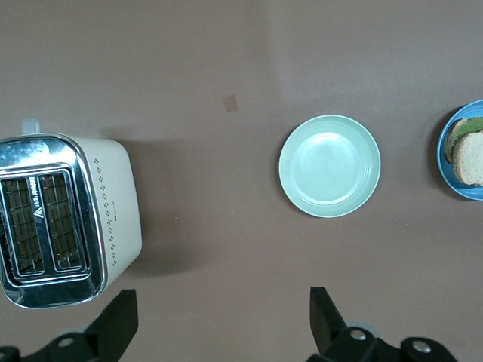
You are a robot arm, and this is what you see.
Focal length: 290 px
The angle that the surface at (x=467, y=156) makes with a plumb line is 85 degrees.
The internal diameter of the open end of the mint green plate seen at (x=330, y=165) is 18.2 cm.
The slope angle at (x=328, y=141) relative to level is 3 degrees.
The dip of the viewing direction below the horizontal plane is 84 degrees.
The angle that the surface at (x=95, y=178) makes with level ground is 87 degrees.
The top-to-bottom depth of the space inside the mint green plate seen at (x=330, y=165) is 1.3 cm.
